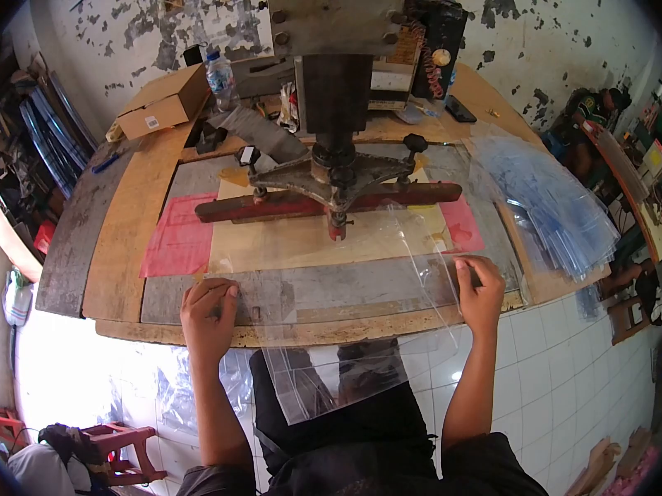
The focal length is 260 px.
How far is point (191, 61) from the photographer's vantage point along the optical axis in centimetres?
75.2

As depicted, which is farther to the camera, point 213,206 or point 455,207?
point 455,207

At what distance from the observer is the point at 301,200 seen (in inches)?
16.10

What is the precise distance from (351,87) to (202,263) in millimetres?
369

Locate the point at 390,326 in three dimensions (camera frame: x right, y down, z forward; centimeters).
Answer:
(9.3, 12.2, 37.6)

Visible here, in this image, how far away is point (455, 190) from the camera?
1.418 ft

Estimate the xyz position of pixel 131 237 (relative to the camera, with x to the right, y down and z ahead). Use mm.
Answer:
(-442, -22, 438)

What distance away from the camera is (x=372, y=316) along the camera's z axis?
383mm

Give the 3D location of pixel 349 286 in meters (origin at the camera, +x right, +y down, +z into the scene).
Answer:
(0.029, 0.061, 0.402)

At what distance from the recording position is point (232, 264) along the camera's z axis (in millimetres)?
414

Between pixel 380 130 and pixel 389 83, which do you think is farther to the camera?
pixel 380 130

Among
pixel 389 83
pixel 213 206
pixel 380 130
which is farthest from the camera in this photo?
pixel 380 130

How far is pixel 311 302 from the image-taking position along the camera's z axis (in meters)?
0.389

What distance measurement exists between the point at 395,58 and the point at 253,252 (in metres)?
0.477

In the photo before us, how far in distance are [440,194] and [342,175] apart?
231 millimetres

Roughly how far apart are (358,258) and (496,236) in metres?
0.302

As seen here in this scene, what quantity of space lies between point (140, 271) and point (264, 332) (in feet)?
0.959

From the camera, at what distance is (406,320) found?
0.380 metres

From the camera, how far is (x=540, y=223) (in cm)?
44.3

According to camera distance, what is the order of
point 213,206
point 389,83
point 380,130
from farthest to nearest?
point 380,130 → point 389,83 → point 213,206

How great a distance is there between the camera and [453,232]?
0.451 meters

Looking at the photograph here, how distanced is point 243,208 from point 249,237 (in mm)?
60
